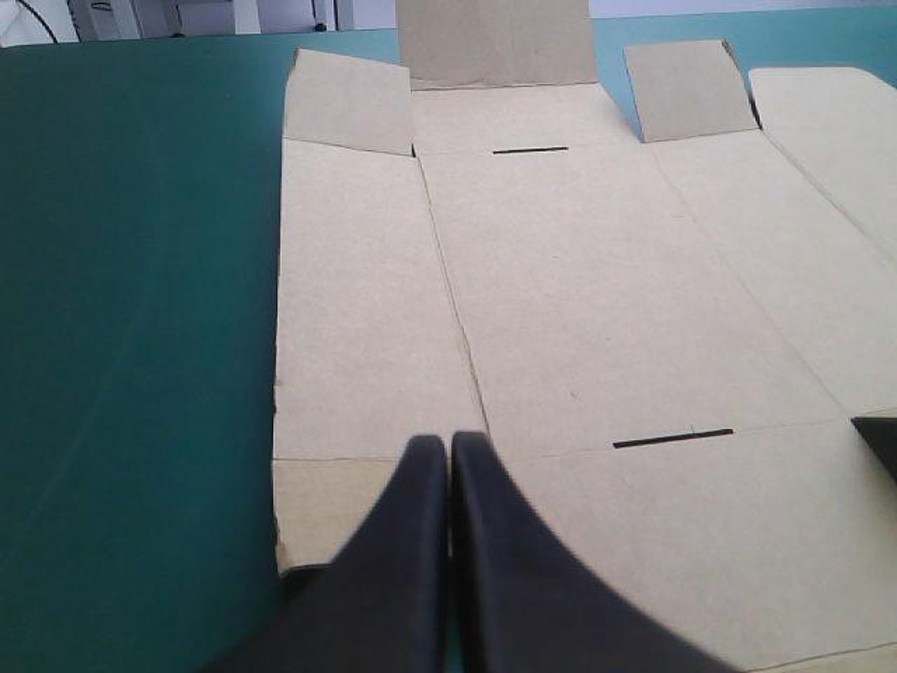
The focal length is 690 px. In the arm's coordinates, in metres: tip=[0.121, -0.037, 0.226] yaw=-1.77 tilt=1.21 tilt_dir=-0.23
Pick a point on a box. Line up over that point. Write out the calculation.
Box: at (561, 281)
Going straight down, the gripper lands: below the picture
Error right in the picture ≈ 0.077 m
Error up in the picture ≈ 0.231 m
Picture right, in the arm's axes = (cos(yaw), sin(yaw)) = (cos(-1.77), sin(-1.77)) = (-0.198, -0.980)
Picture up, in the arm's axes = (-sin(yaw), cos(yaw)) = (0.980, -0.198)
Move = error right × picture right + error up × picture up = 0.077 × (-0.198, -0.980) + 0.231 × (0.980, -0.198) = (0.211, -0.121) m
New position = tip + move = (0.121, -0.037) + (0.211, -0.121) = (0.332, -0.158) m
Length of the move = √(0.211² + (-0.121)²) = 0.243 m
Lined up before moving (within 0.02 m)? 0.243 ≥ 0.02, so no
